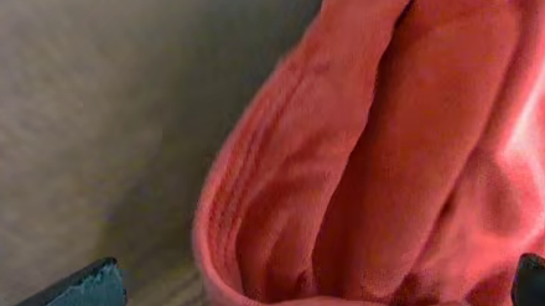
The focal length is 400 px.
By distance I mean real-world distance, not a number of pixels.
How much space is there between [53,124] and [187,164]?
43 mm

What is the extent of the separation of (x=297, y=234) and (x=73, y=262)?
6.7cm

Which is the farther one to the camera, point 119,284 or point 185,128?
point 185,128

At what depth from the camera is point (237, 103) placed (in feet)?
0.489

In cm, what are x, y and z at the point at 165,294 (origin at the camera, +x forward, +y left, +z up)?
(13.0, 3.2, -4.3)

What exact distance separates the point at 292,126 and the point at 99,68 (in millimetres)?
70

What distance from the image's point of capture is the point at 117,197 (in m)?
0.134

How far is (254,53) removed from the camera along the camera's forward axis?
6.12 inches

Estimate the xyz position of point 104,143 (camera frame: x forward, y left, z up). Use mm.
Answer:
(138, 54, 3)

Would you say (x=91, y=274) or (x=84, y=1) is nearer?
(x=91, y=274)

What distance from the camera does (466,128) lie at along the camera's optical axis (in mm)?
119

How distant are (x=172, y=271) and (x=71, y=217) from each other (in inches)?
1.36

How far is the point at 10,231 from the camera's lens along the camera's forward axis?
0.127 meters

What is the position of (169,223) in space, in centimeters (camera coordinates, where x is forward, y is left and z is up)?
(13.5, 3.3, -2.2)

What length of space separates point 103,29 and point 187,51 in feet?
0.095

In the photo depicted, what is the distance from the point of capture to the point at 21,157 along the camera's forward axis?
0.433ft

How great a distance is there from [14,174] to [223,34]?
0.082m

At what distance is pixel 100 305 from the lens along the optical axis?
0.093m

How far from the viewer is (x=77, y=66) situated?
0.465 feet

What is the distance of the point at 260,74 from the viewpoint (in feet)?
0.505
